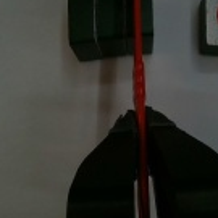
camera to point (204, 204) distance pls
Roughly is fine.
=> ~7 cm
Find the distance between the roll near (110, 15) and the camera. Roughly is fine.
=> ~18 cm
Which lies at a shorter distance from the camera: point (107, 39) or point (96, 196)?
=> point (96, 196)
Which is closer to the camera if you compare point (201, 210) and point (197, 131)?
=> point (201, 210)
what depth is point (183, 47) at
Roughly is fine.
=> ~22 cm
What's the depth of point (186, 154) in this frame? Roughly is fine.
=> ~9 cm
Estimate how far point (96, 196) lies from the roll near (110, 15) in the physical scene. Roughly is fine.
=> ~13 cm
